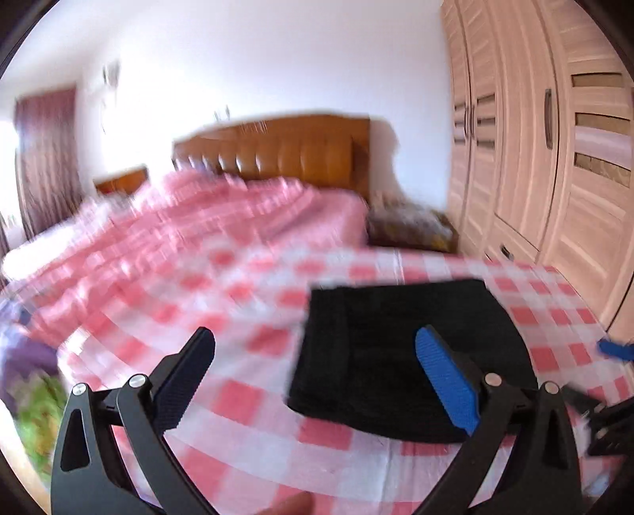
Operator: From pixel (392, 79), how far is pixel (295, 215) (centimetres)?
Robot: Roughly 130.1 centimetres.
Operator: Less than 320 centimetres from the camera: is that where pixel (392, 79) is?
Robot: Yep.
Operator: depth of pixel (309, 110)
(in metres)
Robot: 1.609 metres or so.
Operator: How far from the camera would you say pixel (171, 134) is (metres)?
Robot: Roughly 1.908 metres.
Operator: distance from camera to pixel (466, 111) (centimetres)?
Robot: Close to 106.0 centimetres.
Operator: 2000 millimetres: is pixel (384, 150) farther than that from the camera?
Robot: Nope.
